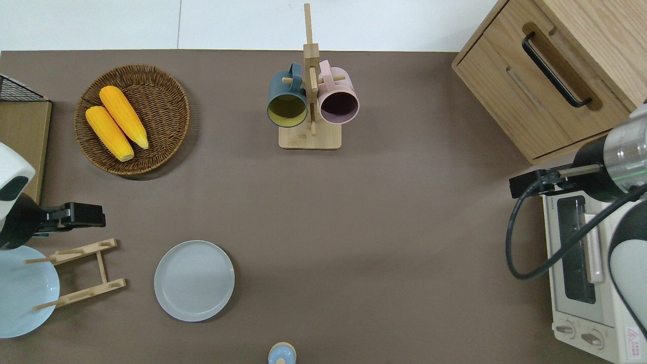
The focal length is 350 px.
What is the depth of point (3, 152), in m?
0.377
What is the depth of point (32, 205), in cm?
43.3
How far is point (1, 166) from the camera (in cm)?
37.0
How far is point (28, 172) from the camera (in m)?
0.382
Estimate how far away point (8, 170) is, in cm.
37.0
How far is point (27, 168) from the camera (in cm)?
38.0
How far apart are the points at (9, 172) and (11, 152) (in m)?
0.025
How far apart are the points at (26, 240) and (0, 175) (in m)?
0.106
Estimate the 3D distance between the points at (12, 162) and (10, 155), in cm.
0.9
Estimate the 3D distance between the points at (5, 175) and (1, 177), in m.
0.004
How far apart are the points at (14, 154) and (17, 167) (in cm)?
1.9
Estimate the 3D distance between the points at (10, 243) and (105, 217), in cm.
13.6
